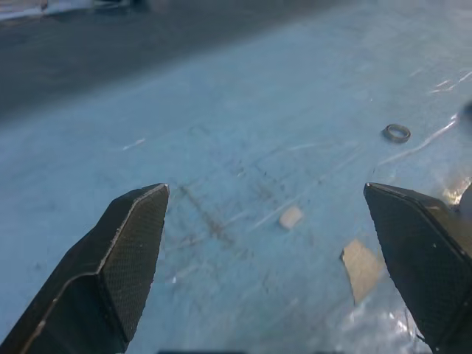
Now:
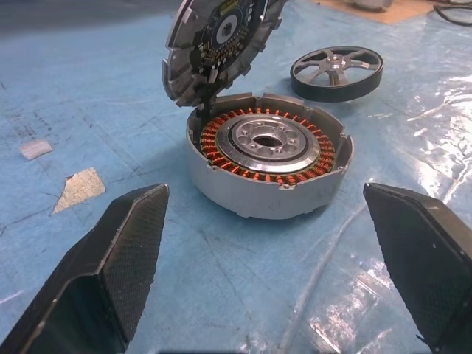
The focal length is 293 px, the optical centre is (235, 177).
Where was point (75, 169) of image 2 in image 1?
[340, 241]
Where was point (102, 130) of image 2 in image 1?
[335, 188]
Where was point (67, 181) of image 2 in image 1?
[343, 258]
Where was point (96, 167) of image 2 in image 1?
[359, 238]
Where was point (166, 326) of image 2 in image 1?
out of view
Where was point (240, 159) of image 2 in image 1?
out of view
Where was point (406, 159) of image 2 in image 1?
out of view
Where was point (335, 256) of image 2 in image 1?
out of view
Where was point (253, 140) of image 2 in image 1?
out of view
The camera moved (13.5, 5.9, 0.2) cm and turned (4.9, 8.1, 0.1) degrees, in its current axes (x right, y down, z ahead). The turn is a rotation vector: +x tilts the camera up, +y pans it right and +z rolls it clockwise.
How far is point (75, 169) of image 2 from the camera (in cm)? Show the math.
In image 1: (340, 241)
Lens distortion: small
Without the rotation = (340, 241) rotated by (-4.9, -8.1, -0.1) degrees = (297, 265)
Disparity in x = 297 − 75 = 222 px
Pixels from centre = 297 − 235 = 62 px
Depth = (focal length × move right − pixels from centre × move ahead) / disparity = (293 × 13.5 − 62 × 0.2) / 222 = (3955.5 − 12.4) / 222 = 3943.1 / 222 = 17.8 cm
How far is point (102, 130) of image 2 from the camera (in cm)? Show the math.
In image 1: (335, 188)
Lens distortion: small
Without the rotation = (335, 188) rotated by (-4.9, -8.1, -0.1) degrees = (291, 212)
Disparity in x = 291 − 102 = 189 px
Pixels from centre = 291 − 235 = 56 px
Depth = (focal length × move right − pixels from centre × move ahead) / disparity = (293 × 13.5 − 56 × 0.2) / 189 = (3955.5 − 11.2) / 189 = 3944.3 / 189 = 20.9 cm
